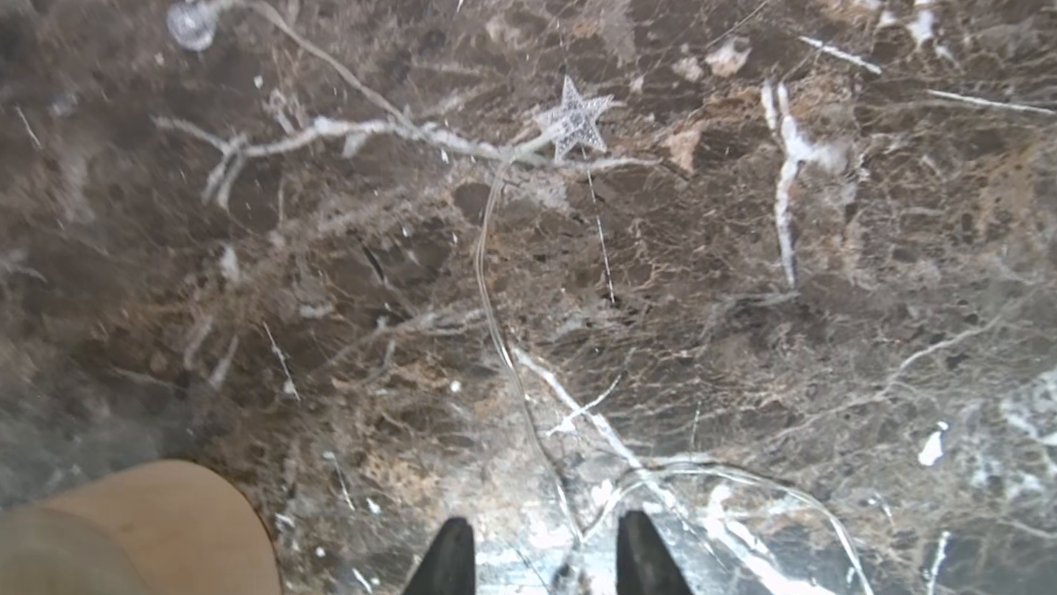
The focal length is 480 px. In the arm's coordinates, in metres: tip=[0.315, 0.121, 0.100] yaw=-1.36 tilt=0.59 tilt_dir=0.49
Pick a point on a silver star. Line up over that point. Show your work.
Silver star: pixel (569, 121)
Going straight down, the gripper lands at: (588, 433)
Error right in the image ≈ -0.008 m
Error up in the image ≈ 0.113 m
Image right, in the arm's axes = (cos(yaw), sin(yaw)) = (cos(-1.36), sin(-1.36)) = (0.209, -0.978)
Image up, in the arm's axes = (-sin(yaw), cos(yaw)) = (0.978, 0.209)
Move = error right · image right + error up · image up = -0.008 · (0.209, -0.978) + 0.113 · (0.978, 0.209) = (0.109, 0.031) m
New position = tip + move = (0.315, 0.121) + (0.109, 0.031) = (0.424, 0.152) m
Length of the move = √(0.109² + 0.031²) = 0.113 m
Lined up before moving (within 0.02 m)? 0.113 ≥ 0.02, so no
